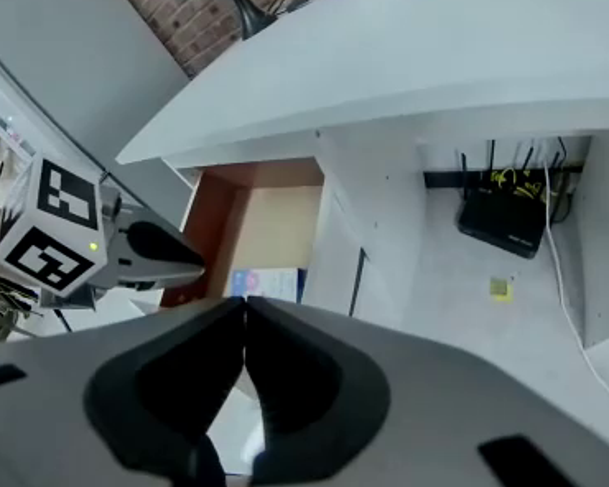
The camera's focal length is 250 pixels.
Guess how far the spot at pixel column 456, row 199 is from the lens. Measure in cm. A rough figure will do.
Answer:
about 84 centimetres
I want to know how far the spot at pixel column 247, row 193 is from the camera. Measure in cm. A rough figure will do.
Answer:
about 51 centimetres
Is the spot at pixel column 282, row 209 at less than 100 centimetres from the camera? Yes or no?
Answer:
yes
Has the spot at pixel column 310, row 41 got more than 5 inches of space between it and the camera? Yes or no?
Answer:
yes
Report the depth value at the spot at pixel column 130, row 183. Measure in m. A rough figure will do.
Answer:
about 0.66 metres
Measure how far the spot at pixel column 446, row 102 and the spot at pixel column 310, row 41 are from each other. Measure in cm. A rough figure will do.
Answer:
about 19 centimetres
